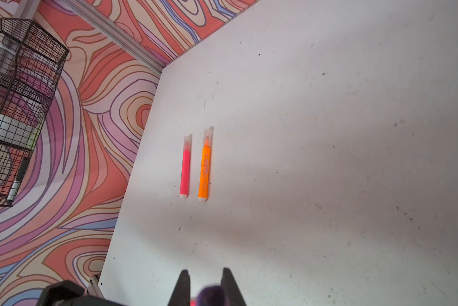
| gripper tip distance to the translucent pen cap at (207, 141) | 30.9 cm |
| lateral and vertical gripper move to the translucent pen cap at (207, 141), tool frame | Right 1.3 cm and down 4.3 cm |
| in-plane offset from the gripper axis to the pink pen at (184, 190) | Left 3.4 cm and down 12.6 cm |
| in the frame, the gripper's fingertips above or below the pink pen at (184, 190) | Below |
